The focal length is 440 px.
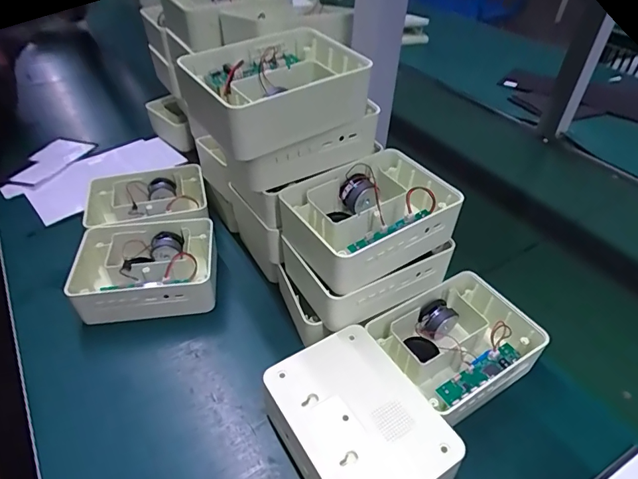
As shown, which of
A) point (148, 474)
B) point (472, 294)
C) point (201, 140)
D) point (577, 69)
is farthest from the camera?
point (577, 69)

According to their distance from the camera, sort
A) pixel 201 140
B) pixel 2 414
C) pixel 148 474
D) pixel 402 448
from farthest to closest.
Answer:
pixel 2 414 → pixel 201 140 → pixel 148 474 → pixel 402 448

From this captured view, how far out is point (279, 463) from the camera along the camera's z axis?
36.2cm

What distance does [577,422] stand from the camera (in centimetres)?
39.4

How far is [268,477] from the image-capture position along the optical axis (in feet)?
1.165

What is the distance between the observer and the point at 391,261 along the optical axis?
38.2cm

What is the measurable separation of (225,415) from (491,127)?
0.697 meters

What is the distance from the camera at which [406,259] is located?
0.396 meters

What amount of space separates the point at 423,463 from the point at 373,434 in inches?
1.55

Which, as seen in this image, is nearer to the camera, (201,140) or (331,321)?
(331,321)

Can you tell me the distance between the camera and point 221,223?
55.8 centimetres

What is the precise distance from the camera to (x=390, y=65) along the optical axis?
472 millimetres

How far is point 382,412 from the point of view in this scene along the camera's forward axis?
1.117 feet

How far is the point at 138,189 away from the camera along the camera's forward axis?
1.920 feet

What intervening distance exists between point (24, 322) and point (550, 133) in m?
0.831

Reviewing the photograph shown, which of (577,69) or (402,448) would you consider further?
(577,69)

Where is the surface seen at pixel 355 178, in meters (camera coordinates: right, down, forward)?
(0.036, -0.059, 0.430)

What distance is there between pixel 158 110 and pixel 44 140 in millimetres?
188

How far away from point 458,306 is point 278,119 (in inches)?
10.34

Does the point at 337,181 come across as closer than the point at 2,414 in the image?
Yes

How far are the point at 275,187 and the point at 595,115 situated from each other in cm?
75.5

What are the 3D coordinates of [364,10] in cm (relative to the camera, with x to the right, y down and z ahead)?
(4.4, -22.4, 43.2)

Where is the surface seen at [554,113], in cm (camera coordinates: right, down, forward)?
(39.9, -21.5, 75.1)
